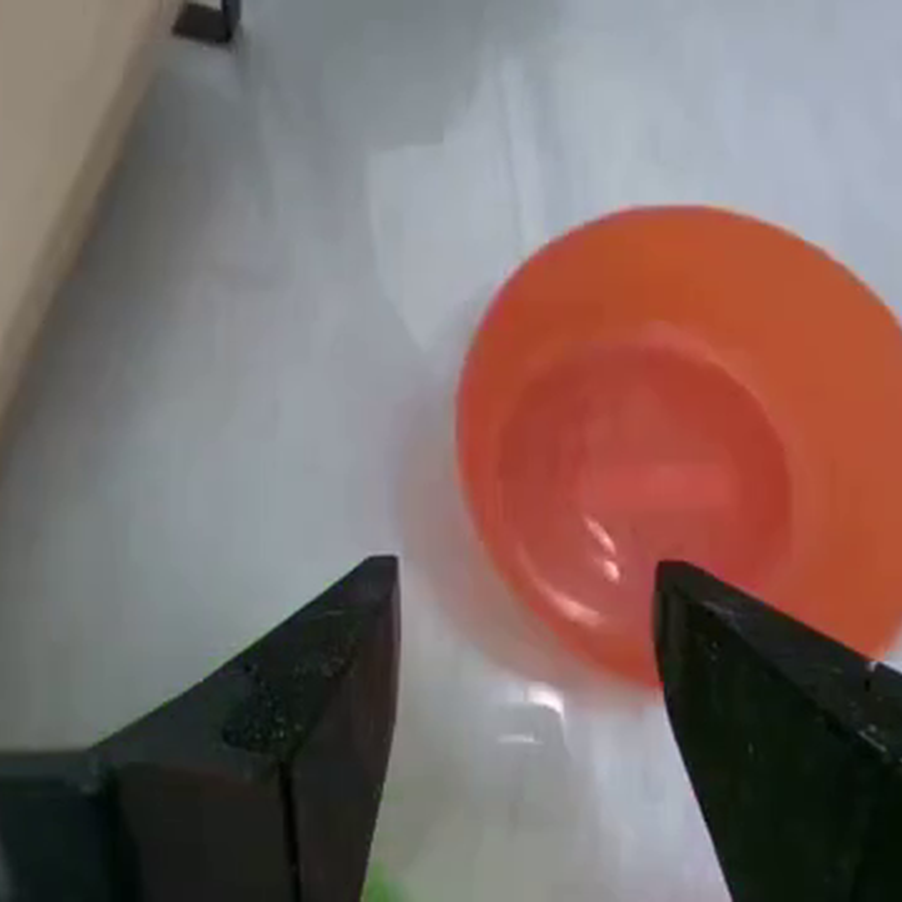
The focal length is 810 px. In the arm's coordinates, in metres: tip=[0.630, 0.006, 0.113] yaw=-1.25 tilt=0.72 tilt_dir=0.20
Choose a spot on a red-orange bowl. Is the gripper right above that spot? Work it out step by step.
Red-orange bowl: at (707, 439)
Spot straight below the gripper: (447, 668)
Offset right in the image ≈ 0.071 m
Offset up in the image ≈ 0.063 m
Image right, in the arm's axes = (cos(yaw), sin(yaw)) = (cos(-1.25), sin(-1.25)) = (0.315, -0.949)
Image up, in the arm's axes = (-sin(yaw), cos(yaw)) = (0.949, 0.315)
Move = offset right × image right + offset up × image up = 0.071 × (0.315, -0.949) + 0.063 × (0.949, 0.315) = (0.082, -0.048) m
Target = tip + move = (0.630, 0.006) + (0.082, -0.048) = (0.712, -0.042) m
Length of the move = √(0.082² + (-0.048)²) = 0.095 m
Lined up (within 0.02 m)? 0.095 ≥ 0.02, so no
